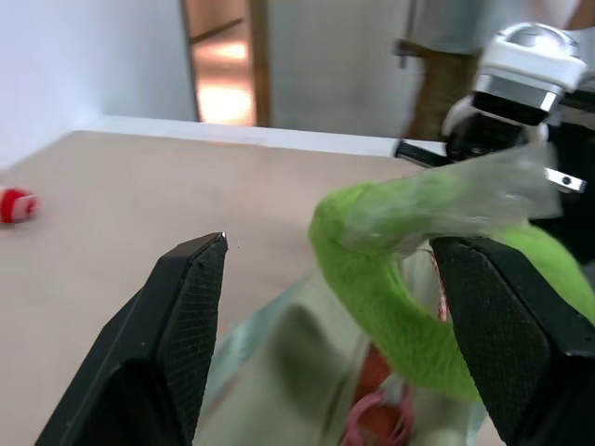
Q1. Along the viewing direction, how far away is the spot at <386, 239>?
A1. 10.5cm

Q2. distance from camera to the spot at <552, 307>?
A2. 6.2cm

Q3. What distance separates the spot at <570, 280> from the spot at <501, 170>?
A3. 4.3cm

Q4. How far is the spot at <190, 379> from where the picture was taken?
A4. 6.9cm

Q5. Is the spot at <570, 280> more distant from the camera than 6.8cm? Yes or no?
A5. yes

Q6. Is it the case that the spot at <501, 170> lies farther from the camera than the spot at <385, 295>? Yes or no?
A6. no

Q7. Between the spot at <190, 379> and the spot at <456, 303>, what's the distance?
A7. 6.2cm

